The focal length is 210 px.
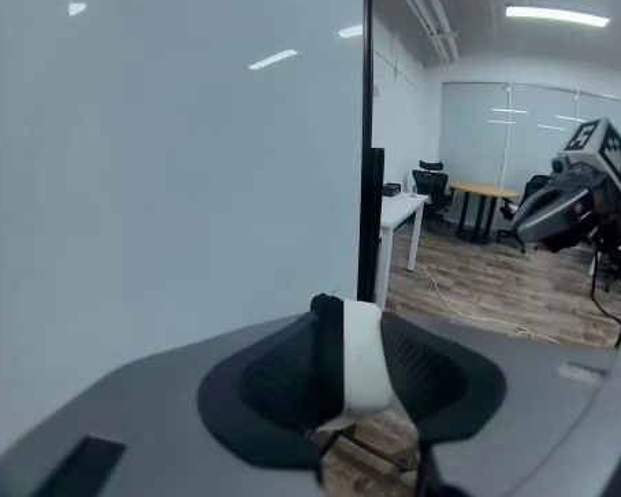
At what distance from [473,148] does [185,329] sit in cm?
381.5

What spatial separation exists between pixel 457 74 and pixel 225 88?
3994 millimetres

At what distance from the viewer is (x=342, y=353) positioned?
0.099m

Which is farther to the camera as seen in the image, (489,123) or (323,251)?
(489,123)

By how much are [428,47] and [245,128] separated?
13.620ft

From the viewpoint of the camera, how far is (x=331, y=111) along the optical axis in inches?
6.67

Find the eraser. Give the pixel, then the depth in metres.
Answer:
(361, 363), 0.097 metres

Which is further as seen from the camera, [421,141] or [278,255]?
[421,141]

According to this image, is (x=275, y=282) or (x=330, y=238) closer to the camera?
(x=275, y=282)

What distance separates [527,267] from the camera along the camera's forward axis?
167.6 centimetres

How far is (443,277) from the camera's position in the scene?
5.909 feet

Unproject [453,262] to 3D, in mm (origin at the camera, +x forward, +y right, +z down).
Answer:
(2004, 1582, 204)

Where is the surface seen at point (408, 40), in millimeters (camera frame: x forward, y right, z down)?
(1723, 1240, -2779)

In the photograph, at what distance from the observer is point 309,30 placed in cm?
11.7

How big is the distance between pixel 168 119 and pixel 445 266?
241.6 cm

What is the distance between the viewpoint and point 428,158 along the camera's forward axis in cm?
290.2

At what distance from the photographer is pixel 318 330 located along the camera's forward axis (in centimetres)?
10.4

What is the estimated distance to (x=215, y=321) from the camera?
0.147 meters
